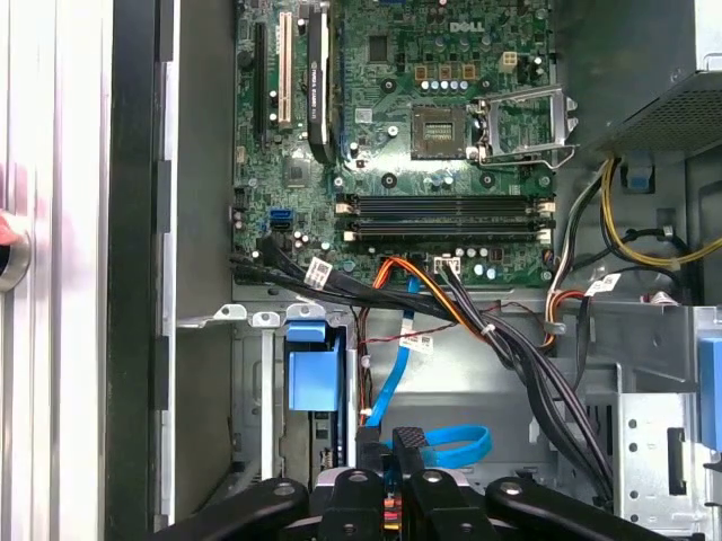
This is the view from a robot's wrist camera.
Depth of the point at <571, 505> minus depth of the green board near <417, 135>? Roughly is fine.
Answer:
Approximately -9 inches
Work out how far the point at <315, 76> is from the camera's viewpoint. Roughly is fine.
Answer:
Approximately 11 inches
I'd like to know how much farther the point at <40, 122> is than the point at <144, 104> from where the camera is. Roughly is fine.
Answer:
Approximately 7 inches
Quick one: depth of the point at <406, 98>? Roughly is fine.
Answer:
Approximately 14 inches
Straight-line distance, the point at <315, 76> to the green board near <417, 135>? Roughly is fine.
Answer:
Approximately 4 inches
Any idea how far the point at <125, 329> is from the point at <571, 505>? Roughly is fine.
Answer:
Approximately 7 inches
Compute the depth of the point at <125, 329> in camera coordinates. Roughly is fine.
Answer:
Approximately 7 inches
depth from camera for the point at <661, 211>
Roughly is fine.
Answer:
Approximately 14 inches
